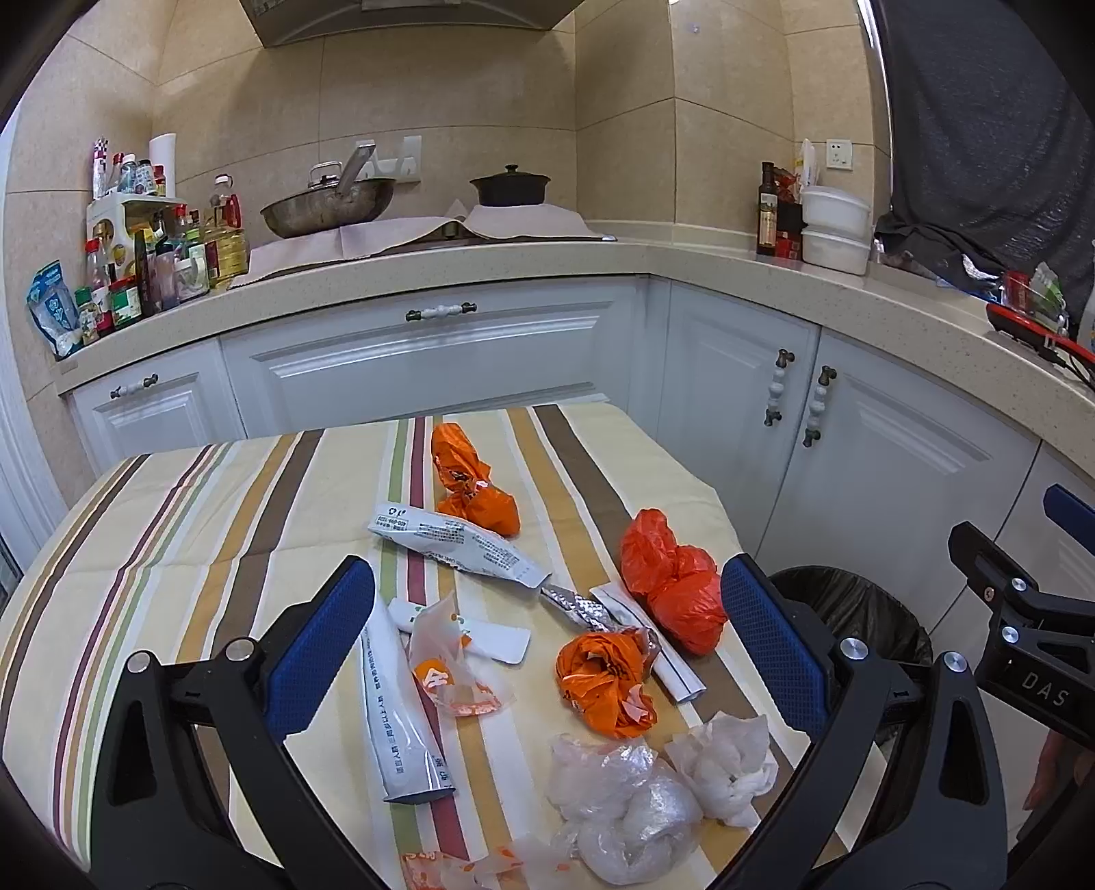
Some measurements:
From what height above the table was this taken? 8.3 in
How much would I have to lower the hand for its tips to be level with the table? 4.6 in
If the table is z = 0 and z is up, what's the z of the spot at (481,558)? 0.9 in
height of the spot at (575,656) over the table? 1.2 in
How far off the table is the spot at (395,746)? 0.8 in
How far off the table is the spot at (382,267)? 6.5 in
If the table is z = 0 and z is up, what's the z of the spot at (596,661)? 1.0 in
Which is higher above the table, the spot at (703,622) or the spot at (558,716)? the spot at (703,622)
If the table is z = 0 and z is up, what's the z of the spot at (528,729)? 0.0 in
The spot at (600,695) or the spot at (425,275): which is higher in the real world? the spot at (425,275)
